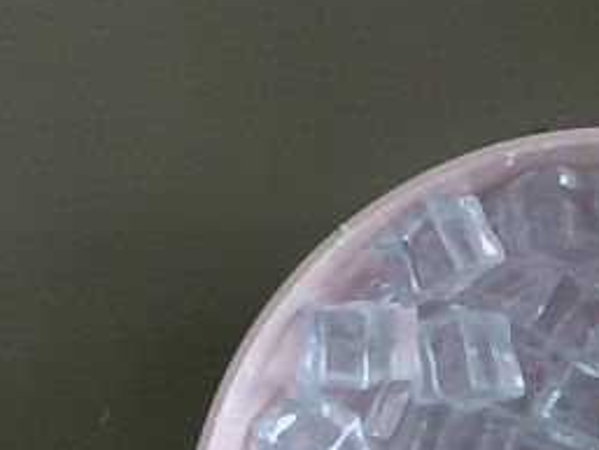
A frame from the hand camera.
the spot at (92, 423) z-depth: 36.8 centimetres
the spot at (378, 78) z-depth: 34.7 centimetres
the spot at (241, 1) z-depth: 35.6 centimetres
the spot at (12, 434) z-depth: 37.4 centimetres
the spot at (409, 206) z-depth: 25.3 centimetres
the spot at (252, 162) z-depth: 35.6 centimetres
